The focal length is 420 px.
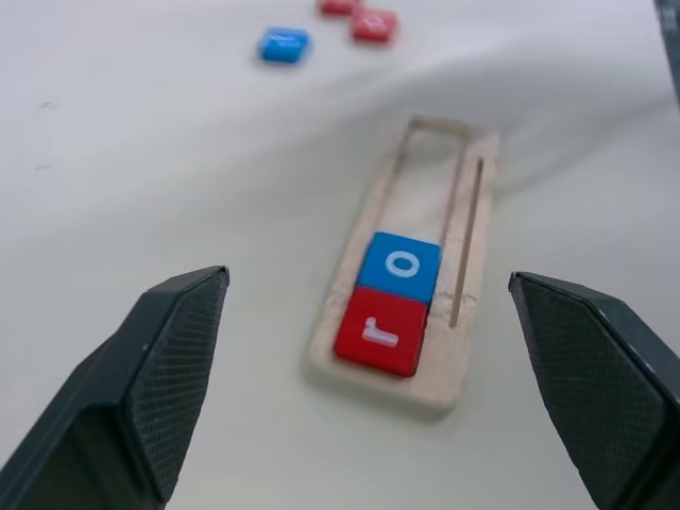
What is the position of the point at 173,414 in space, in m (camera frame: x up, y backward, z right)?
(-0.027, -0.071, -0.028)

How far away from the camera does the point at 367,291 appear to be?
185mm

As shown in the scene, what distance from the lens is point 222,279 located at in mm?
99

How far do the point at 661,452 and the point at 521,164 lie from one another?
20.7 cm

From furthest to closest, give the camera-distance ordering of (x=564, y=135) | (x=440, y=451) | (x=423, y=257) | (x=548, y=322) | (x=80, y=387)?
(x=564, y=135) → (x=423, y=257) → (x=440, y=451) → (x=548, y=322) → (x=80, y=387)

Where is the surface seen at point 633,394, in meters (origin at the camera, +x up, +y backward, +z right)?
(-0.021, -0.062, 0.045)

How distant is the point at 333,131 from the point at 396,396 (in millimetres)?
169

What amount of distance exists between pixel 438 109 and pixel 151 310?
24.5 centimetres

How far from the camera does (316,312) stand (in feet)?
0.607

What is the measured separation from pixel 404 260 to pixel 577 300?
4.71 inches

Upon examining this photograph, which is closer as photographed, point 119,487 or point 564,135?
point 119,487

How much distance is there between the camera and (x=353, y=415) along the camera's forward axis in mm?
160

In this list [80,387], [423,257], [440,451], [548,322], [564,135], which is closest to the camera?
[80,387]

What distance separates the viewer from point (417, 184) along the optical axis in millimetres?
233

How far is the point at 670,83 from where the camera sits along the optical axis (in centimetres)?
28.4

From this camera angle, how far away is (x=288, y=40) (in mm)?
316

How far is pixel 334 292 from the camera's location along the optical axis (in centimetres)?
19.0

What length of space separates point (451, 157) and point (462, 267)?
0.258 feet

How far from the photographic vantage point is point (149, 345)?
6.4 centimetres

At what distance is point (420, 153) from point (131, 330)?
0.211 m

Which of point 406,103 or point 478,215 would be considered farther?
point 406,103

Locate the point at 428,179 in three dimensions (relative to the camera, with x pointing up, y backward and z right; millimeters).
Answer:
(44, -235, 52)

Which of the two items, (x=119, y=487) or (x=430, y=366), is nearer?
(x=119, y=487)
